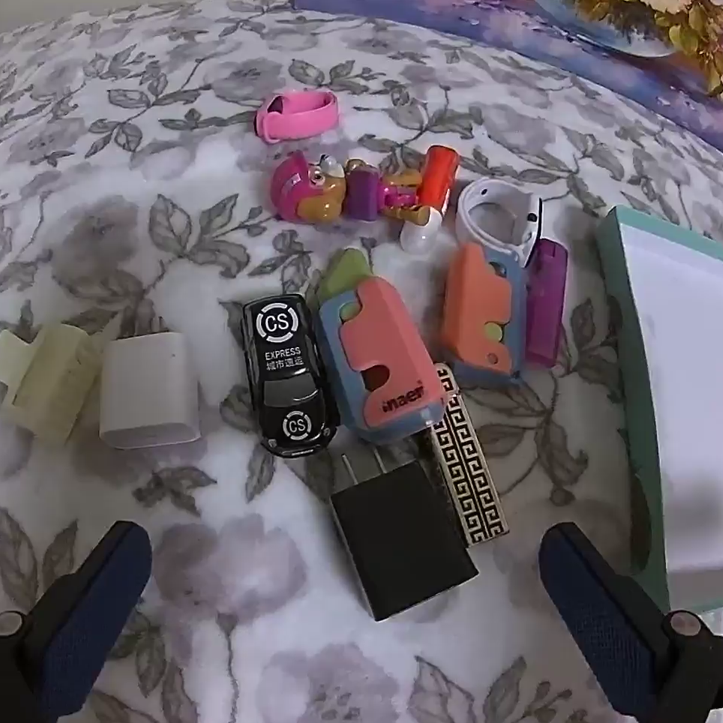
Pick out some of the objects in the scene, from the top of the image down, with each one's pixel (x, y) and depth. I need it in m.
1. pink wristband: [290, 115], 0.238 m
2. white wristband: [525, 208], 0.223 m
3. purple lighter: [547, 265], 0.230 m
4. orange and blue toy: [483, 327], 0.201 m
5. orange and blue toy: [387, 387], 0.173 m
6. black toy car: [294, 406], 0.184 m
7. black power adapter: [404, 543], 0.158 m

